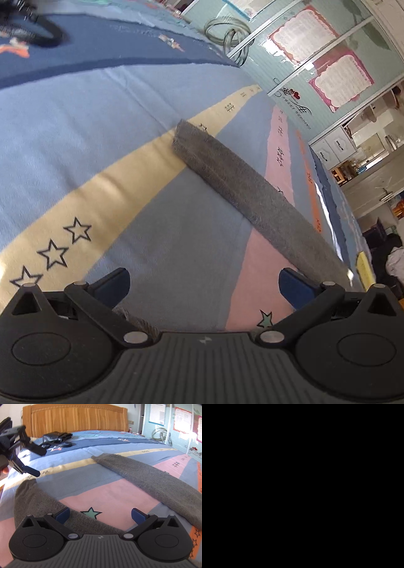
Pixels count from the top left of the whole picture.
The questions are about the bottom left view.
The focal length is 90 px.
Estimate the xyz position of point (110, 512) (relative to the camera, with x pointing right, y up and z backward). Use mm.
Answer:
(18, -50, -179)

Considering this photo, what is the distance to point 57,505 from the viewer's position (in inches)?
6.88

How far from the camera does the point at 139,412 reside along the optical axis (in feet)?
5.921

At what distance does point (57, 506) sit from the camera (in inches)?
6.79

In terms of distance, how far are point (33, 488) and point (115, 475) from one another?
0.823ft

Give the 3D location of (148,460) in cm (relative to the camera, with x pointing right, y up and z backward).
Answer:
(23.2, 12.8, -41.8)

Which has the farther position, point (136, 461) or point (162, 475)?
point (136, 461)

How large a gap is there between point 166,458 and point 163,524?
1.878 ft

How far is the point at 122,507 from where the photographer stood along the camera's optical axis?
18.7 centimetres

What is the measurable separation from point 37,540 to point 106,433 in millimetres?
1570

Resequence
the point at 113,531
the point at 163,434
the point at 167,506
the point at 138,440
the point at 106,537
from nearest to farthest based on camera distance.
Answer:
the point at 106,537
the point at 113,531
the point at 167,506
the point at 138,440
the point at 163,434

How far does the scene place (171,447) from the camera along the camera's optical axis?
0.947 m

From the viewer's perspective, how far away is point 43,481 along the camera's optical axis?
0.275m

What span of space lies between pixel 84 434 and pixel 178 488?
1299 mm

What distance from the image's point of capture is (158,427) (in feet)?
5.401

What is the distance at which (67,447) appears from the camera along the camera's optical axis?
2.048 feet

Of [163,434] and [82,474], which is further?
[163,434]

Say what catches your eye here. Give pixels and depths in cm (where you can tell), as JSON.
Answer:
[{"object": "wooden headboard", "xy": [75, 419], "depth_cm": 103.4}, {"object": "black bag", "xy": [56, 437]}, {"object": "striped bedspread", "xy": [78, 474], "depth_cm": 30.3}]
